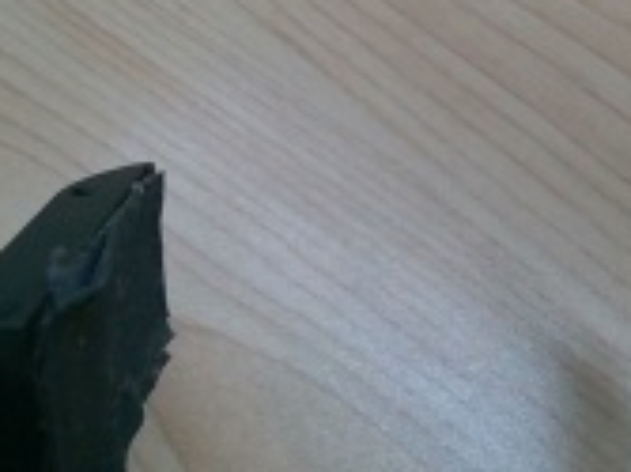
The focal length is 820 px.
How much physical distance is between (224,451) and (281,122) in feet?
0.187

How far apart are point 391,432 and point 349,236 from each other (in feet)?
0.106

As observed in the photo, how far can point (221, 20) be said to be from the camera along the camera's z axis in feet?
0.514

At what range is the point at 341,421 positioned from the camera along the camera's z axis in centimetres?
12.4

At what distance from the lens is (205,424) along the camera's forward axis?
0.124m

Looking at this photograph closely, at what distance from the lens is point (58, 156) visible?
14.5cm

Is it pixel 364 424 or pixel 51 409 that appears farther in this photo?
pixel 364 424

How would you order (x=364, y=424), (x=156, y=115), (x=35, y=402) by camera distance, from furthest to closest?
(x=156, y=115) > (x=364, y=424) > (x=35, y=402)

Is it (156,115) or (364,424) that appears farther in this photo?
(156,115)

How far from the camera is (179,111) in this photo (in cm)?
14.8

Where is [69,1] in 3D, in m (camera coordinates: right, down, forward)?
(-0.048, -0.046, 0.160)

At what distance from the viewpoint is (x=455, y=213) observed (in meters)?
0.137

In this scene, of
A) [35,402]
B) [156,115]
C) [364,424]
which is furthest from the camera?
[156,115]

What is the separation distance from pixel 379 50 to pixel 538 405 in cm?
7.0

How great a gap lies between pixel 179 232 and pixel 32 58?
0.047m

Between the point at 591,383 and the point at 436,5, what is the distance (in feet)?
0.252

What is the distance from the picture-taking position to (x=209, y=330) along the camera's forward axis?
5.14 inches

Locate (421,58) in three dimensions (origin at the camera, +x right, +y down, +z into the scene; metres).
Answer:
(0.020, -0.033, 0.151)

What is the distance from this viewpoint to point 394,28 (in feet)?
0.507

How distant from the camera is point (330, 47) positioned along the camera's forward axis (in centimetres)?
15.3

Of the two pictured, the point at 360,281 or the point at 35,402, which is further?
the point at 360,281

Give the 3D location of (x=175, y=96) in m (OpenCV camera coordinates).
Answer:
(-0.025, -0.026, 0.150)

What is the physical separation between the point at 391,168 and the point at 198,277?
3.7 cm
